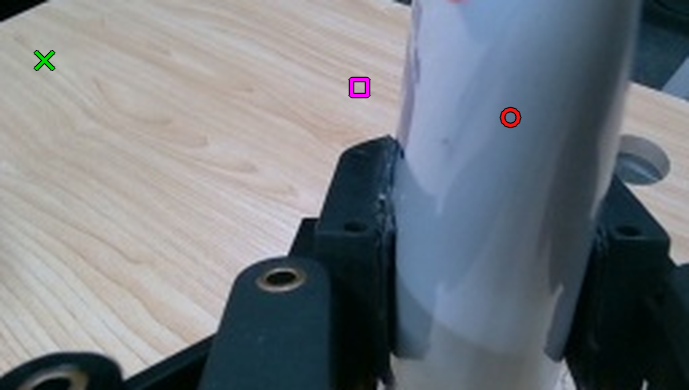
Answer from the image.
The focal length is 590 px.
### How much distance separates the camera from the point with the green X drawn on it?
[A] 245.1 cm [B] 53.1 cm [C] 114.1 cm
B

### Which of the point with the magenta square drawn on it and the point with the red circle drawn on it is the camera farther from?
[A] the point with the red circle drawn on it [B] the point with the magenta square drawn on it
B

